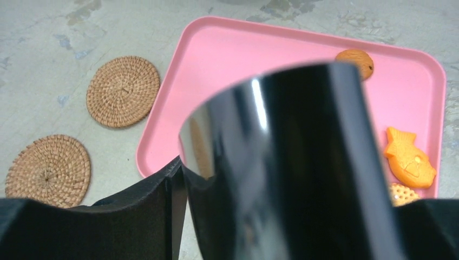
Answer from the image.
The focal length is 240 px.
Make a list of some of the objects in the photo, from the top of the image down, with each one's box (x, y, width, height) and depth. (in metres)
pink tray: [136, 17, 310, 160], 0.259 m
brown round cookie: [336, 49, 38, 32], 0.267 m
round woven coaster: [87, 56, 73, 72], 0.297 m
orange fish toy: [384, 127, 53, 61], 0.223 m
round woven coaster: [5, 135, 86, 73], 0.279 m
brown round cookie: [389, 183, 32, 23], 0.221 m

